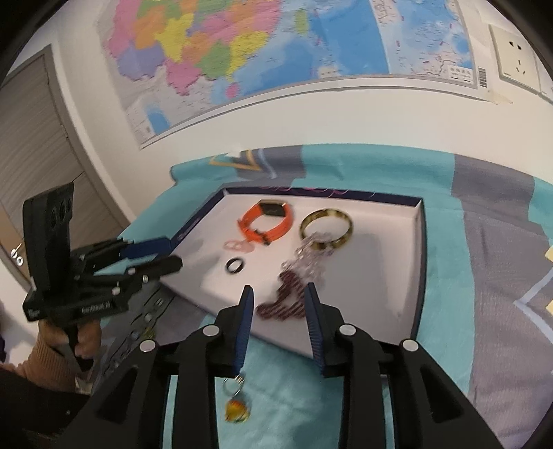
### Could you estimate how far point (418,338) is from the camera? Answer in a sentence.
Looking through the camera, point (418,338) is about 126 millimetres away.

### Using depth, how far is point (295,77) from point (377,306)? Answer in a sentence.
From point (295,77) to point (377,306) it is 332 millimetres.

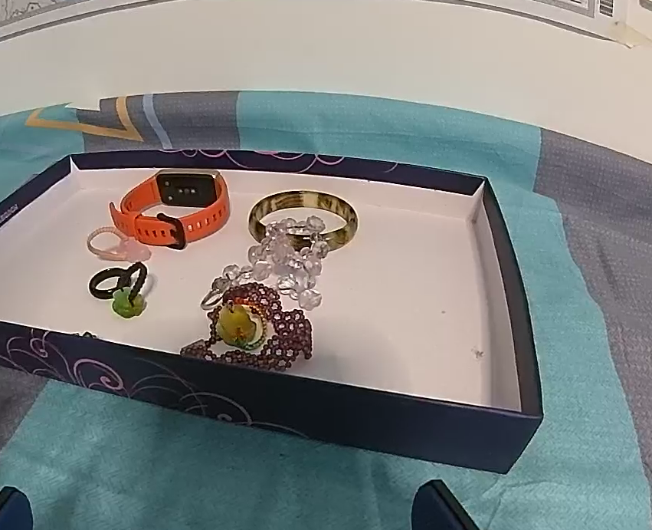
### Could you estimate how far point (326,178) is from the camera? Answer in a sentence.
Looking through the camera, point (326,178) is about 297 millimetres away.

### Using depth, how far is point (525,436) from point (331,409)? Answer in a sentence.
From point (525,436) to point (331,409) it is 64 millimetres.

